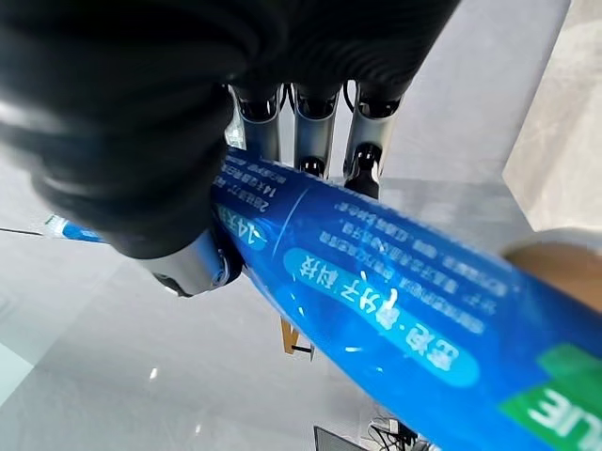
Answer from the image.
The surface at (508, 280) is how far from the camera? 7.0 centimetres
the surface at (442, 280) vs the surface at (162, 312), which is further away the surface at (162, 312)
whats closer to the camera the surface at (372, 106) or the surface at (303, 329) the surface at (303, 329)
How far is the surface at (265, 56) from where the picture was taken? 7.3 centimetres
Can you tell how far the surface at (169, 328) is from the camera? 91.2 centimetres
Please estimate how far the surface at (169, 328) lies from the surface at (303, 329). 93.8 centimetres
